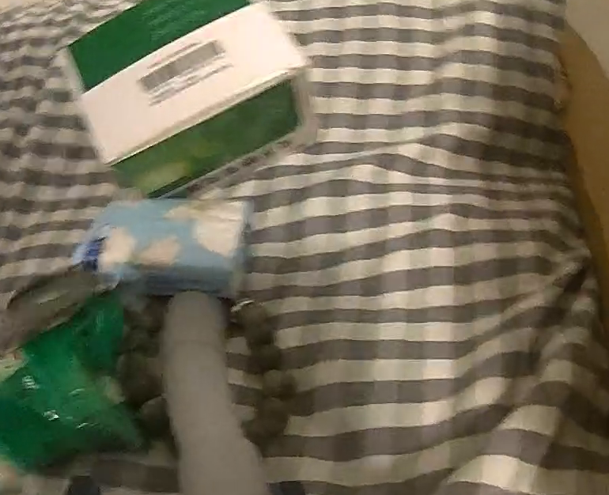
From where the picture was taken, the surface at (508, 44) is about 0.225 metres away.
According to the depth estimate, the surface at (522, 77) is 0.226 metres from the camera.
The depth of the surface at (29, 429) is 0.144 metres.
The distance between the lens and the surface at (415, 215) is 0.205 metres.
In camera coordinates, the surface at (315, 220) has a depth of 0.208 metres.
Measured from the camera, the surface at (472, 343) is 0.159 metres away.
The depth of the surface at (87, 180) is 0.231 metres.
